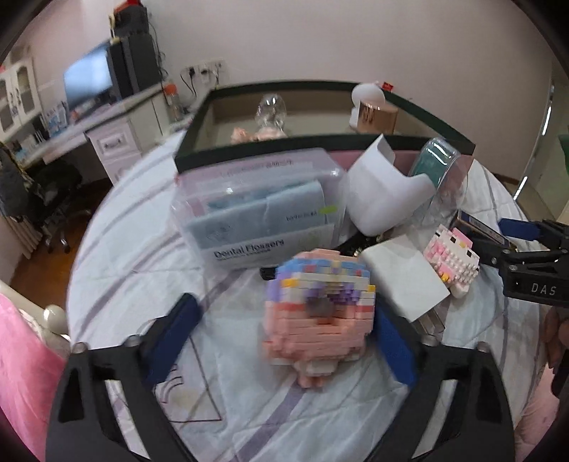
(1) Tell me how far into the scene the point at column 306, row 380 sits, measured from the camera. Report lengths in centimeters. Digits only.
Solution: 8
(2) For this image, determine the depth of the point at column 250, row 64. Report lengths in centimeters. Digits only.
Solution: 100
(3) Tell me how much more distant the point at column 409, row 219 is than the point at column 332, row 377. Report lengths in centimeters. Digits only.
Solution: 7
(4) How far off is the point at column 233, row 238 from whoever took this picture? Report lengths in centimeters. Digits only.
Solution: 11
